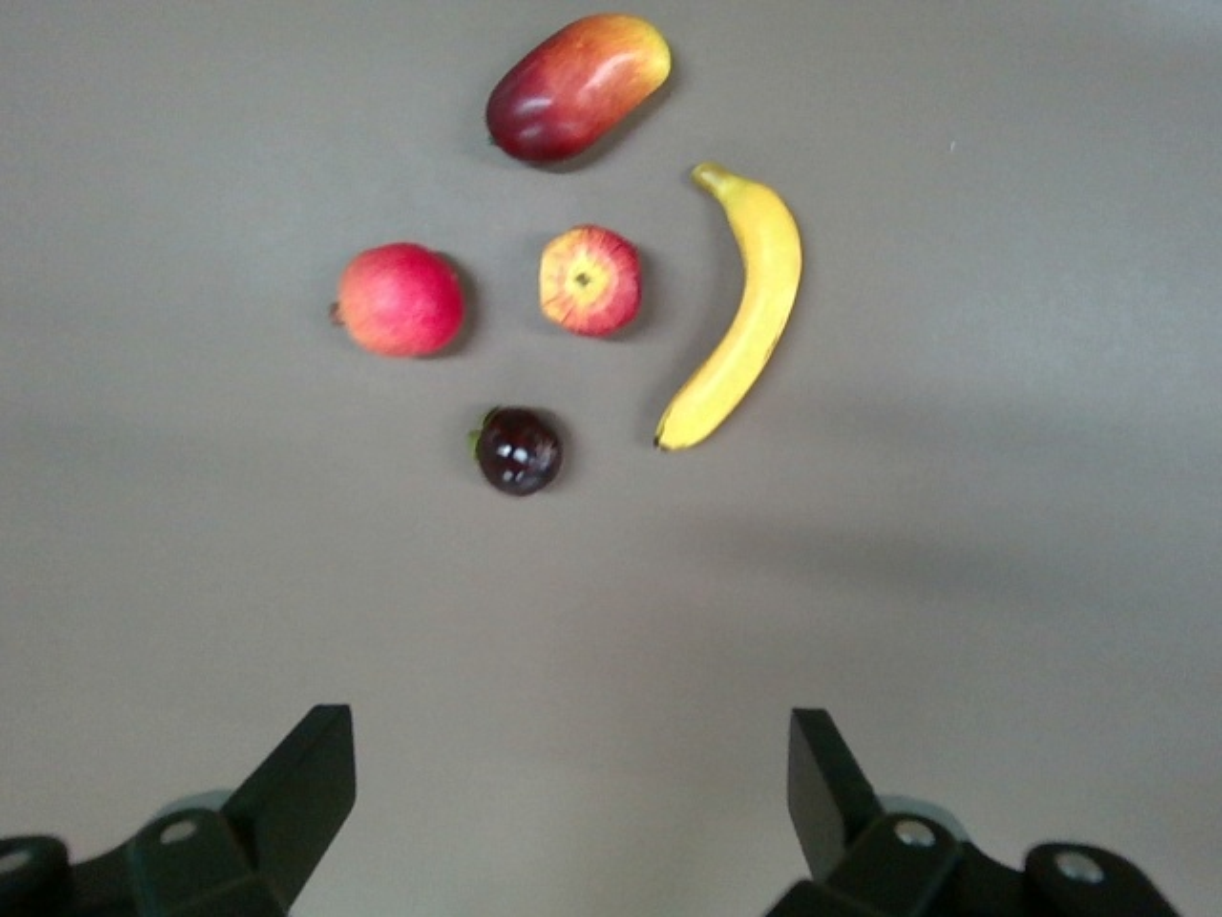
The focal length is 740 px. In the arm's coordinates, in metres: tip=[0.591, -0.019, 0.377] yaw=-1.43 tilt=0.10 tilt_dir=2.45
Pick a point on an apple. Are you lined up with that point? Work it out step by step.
Apple: at (592, 266)
Spot straight below the gripper: (640, 472)
Offset right in the image ≈ -0.025 m
Offset up in the image ≈ 0.139 m
Image right, in the arm's axes = (cos(yaw), sin(yaw)) = (cos(-1.43), sin(-1.43)) = (0.140, -0.990)
Image up, in the arm's axes = (-sin(yaw), cos(yaw)) = (0.990, 0.140)
Move = offset right × image right + offset up × image up = -0.025 × (0.140, -0.990) + 0.139 × (0.990, 0.140) = (0.134, 0.044) m
New position = tip + move = (0.591, -0.019) + (0.134, 0.044) = (0.725, 0.025) m
Distance to move = √(0.134² + 0.044²) = 0.141 m
Lined up (within 0.02 m)? 0.141 ≥ 0.02, so no
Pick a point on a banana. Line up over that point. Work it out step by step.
Banana: at (760, 220)
Spot straight below the gripper: (640, 472)
Offset right in the image ≈ 0.080 m
Offset up in the image ≈ 0.167 m
Image right, in the arm's axes = (cos(yaw), sin(yaw)) = (cos(-1.43), sin(-1.43)) = (0.140, -0.990)
Image up, in the arm's axes = (-sin(yaw), cos(yaw)) = (0.990, 0.140)
Move = offset right × image right + offset up × image up = 0.080 × (0.140, -0.990) + 0.167 × (0.990, 0.140) = (0.177, -0.056) m
New position = tip + move = (0.591, -0.019) + (0.177, -0.056) = (0.768, -0.075) m
Distance to move = √(0.177² + (-0.056)²) = 0.186 m
Lined up to begin with (within 0.02 m)? 0.186 ≥ 0.02, so no
